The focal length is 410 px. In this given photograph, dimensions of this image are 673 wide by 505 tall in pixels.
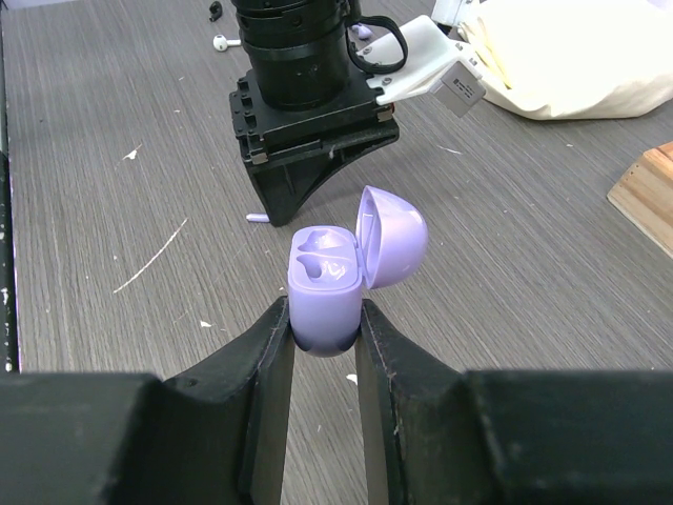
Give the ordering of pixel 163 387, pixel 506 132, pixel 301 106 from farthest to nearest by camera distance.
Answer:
pixel 506 132 → pixel 301 106 → pixel 163 387

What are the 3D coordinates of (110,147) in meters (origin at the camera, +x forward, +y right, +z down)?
(0.373, -0.200, -0.099)

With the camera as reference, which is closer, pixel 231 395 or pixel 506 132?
pixel 231 395

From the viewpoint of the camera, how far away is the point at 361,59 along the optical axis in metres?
0.25

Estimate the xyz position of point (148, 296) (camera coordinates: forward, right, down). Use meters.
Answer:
(0.289, -0.128, 0.027)

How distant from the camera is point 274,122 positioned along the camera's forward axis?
23.8 centimetres

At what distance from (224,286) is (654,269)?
0.33 metres

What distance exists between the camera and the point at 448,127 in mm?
409

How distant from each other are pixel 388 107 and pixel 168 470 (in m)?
0.23

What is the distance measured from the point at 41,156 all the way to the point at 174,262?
0.587 ft

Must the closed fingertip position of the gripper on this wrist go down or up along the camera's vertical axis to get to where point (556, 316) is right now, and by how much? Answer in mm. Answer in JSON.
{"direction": "down", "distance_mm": 24}

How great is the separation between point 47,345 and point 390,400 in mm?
281

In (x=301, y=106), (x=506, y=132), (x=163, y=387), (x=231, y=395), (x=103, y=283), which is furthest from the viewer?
(x=506, y=132)

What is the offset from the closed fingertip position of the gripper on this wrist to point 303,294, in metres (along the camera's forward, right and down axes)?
(-0.043, -0.005, -0.008)

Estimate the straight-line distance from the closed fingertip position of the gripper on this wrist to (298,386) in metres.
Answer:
0.13

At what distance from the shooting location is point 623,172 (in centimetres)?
38.2

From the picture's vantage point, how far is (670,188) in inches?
12.22

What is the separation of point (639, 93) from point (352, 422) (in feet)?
1.38

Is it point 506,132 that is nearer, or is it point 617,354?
point 617,354

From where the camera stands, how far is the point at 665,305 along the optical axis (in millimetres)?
302

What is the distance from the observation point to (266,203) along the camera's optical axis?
29.8 cm

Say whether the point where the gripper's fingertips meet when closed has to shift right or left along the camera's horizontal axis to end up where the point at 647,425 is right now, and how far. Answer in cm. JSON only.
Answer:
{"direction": "right", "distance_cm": 2.6}

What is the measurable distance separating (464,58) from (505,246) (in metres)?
0.15

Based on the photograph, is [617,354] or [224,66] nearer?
[617,354]

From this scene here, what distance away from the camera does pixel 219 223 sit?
1.076ft

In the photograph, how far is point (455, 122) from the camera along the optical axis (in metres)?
0.41

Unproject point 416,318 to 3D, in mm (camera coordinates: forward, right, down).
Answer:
(288, 60, 42)
